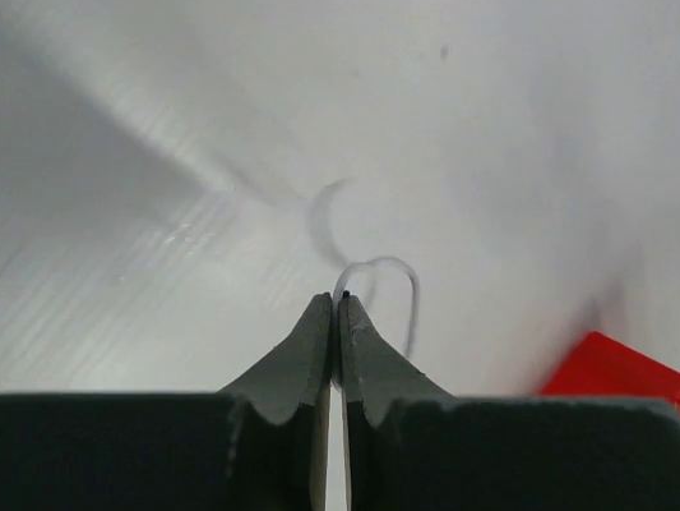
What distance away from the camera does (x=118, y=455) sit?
3.2 cm

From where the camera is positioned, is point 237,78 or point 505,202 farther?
point 505,202

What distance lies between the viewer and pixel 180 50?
16.2 cm

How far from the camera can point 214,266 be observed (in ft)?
0.650

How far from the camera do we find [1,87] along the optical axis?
139 millimetres

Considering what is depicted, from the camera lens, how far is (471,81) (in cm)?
24.0

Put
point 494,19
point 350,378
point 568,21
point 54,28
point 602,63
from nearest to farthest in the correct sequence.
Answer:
point 350,378
point 54,28
point 494,19
point 568,21
point 602,63

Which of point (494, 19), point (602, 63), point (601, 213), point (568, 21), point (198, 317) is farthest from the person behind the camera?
point (601, 213)

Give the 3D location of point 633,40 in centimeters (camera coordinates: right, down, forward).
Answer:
(18.2, -13.4, 30.5)

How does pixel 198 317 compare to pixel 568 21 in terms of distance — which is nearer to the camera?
pixel 198 317

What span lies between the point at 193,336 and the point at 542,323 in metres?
0.266

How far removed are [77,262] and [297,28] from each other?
0.113 m

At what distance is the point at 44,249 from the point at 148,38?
0.075 m

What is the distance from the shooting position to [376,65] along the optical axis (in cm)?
20.6

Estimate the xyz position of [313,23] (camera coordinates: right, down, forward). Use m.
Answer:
(-0.010, -0.086, 0.184)

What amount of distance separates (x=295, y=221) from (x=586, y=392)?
0.301 meters

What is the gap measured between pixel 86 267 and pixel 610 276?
0.387 metres

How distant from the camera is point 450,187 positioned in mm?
258

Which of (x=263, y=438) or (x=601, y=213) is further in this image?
(x=601, y=213)

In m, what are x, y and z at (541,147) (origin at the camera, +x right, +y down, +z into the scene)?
(0.118, -0.063, 0.290)

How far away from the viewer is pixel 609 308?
1.396 ft

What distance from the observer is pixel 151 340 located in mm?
194

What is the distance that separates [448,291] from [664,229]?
26.8cm
